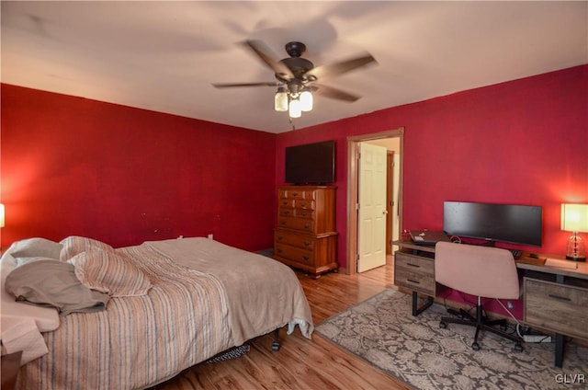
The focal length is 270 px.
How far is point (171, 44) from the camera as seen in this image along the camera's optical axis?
209 centimetres

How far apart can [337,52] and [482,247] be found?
6.51 ft

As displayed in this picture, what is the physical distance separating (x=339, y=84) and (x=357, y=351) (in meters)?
2.55

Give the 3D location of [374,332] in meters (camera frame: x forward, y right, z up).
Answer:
(2.56, 0.76, -1.30)

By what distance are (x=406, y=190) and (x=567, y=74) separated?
1831 millimetres

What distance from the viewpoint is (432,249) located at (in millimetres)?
2736

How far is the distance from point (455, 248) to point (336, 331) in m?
1.31

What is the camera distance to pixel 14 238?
118 inches

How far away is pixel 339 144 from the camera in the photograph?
4.36m

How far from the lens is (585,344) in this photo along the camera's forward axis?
2.34 m

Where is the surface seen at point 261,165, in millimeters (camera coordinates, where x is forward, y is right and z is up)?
(5227, -630, 576)

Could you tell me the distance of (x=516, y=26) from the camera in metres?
1.82

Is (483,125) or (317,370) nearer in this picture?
(317,370)

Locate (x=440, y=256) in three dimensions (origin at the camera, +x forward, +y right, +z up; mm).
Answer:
(2445, 1323, -552)

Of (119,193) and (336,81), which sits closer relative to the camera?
(336,81)

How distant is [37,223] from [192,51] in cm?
277

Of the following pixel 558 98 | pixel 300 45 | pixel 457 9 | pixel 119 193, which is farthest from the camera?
pixel 119 193

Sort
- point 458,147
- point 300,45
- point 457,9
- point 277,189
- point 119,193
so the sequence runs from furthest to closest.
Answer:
point 277,189 > point 119,193 > point 458,147 > point 300,45 > point 457,9

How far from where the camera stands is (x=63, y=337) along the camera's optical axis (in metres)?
1.38

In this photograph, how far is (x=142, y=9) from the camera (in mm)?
1684

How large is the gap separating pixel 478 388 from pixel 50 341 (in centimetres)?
260

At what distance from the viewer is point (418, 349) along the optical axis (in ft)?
7.57

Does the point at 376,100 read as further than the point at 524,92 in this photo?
Yes
